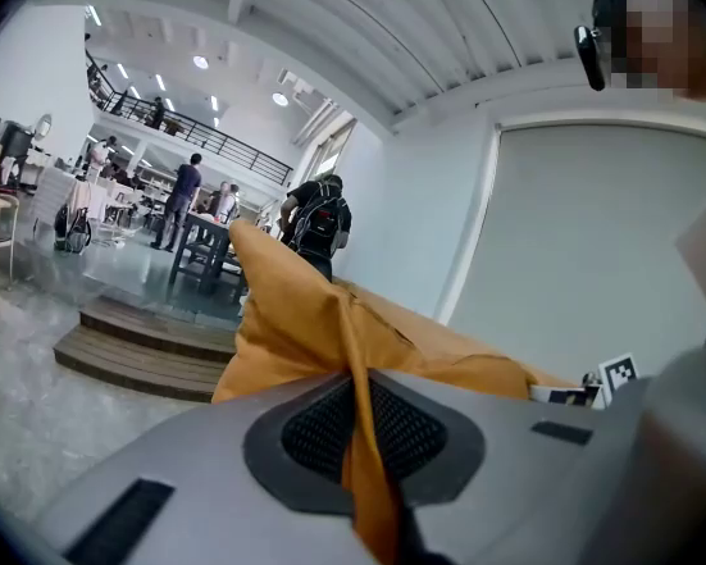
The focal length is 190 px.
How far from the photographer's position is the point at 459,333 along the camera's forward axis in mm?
853

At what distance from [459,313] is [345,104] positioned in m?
2.152

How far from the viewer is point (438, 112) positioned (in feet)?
4.186

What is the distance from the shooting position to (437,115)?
131.2 cm

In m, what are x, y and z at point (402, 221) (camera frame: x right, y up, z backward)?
(0.374, 0.459, -1.373)

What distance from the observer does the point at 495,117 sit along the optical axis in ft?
3.229

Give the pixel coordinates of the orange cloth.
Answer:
(359, 456)

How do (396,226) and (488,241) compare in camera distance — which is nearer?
(488,241)

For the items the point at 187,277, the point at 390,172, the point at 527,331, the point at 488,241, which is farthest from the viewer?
the point at 187,277

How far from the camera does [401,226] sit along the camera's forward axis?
137.2cm

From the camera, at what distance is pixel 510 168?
38.09 inches

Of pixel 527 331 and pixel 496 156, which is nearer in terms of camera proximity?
pixel 527 331

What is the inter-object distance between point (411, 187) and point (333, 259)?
3.320 ft

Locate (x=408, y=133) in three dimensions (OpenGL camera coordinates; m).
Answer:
(0.564, 1.513, -1.615)

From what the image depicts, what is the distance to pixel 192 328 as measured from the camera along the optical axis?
128.9 cm

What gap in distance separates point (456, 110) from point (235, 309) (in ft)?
9.226

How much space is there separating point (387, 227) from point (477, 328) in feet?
3.189

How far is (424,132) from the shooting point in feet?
4.700
